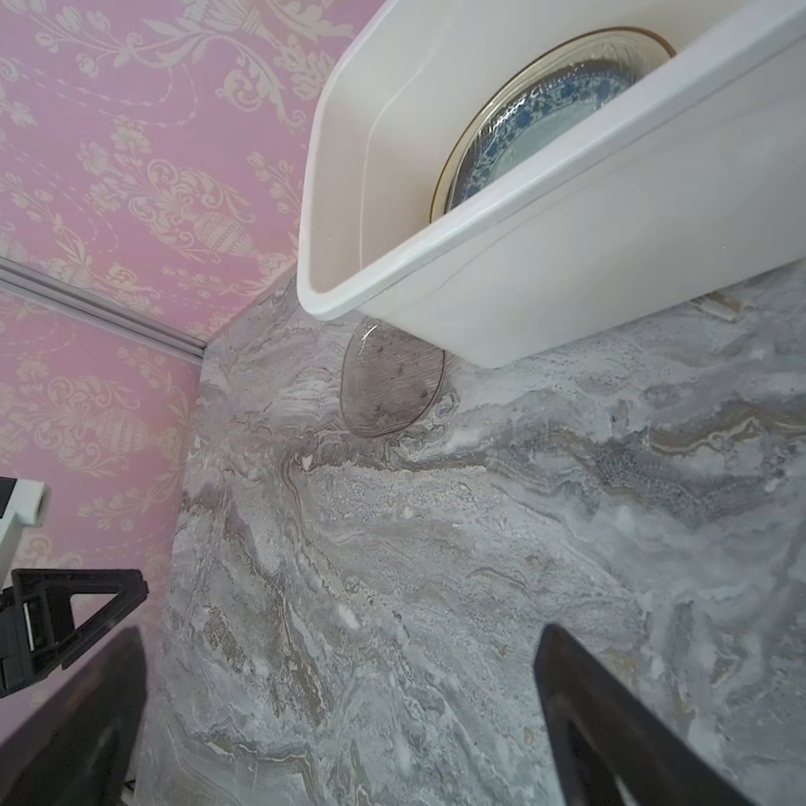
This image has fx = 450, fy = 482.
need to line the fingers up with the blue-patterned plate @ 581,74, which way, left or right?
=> Right, as far as I can tell.
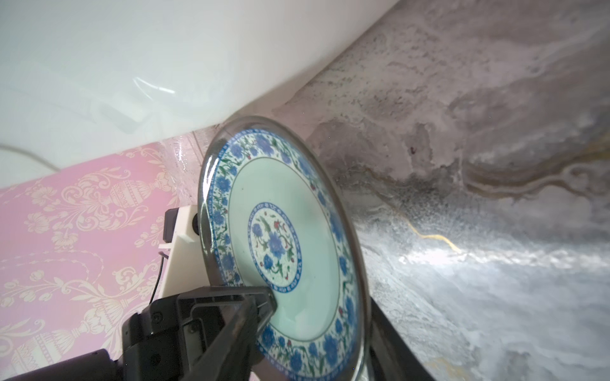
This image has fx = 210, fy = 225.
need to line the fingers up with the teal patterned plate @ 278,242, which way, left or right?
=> Left, as far as I can tell.
